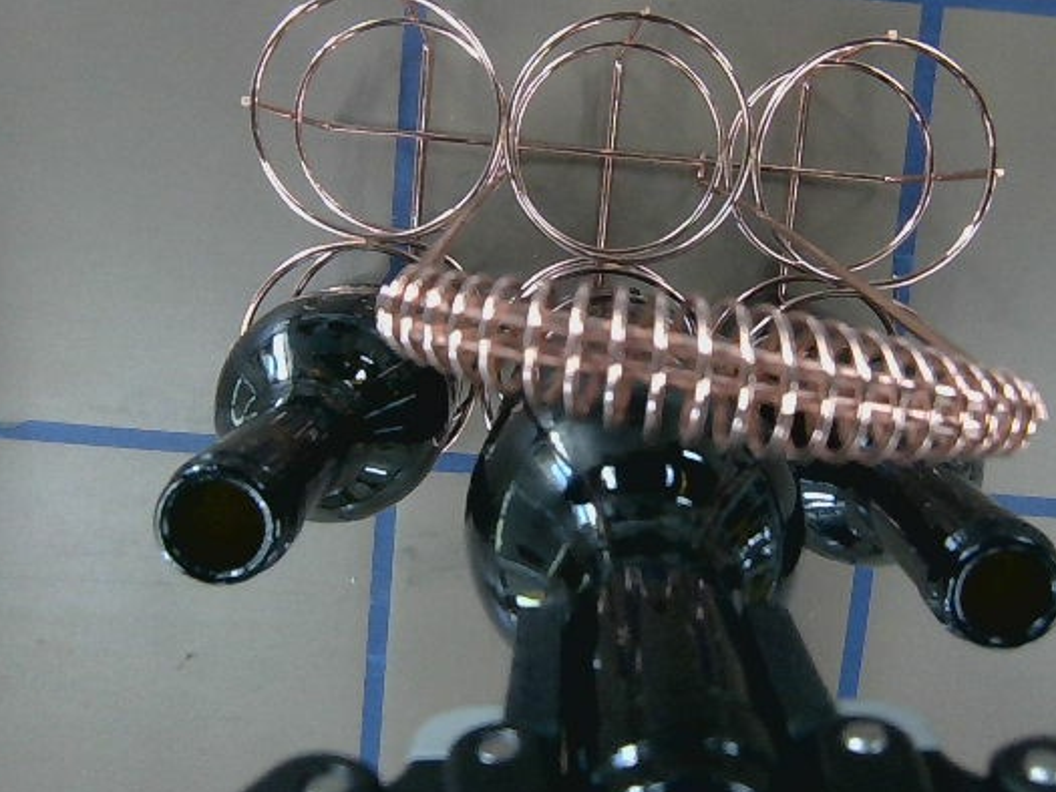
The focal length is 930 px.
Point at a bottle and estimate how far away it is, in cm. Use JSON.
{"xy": [330, 425], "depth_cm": 22.7}
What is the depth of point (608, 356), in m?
0.115
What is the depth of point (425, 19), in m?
0.423
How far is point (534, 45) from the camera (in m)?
0.427
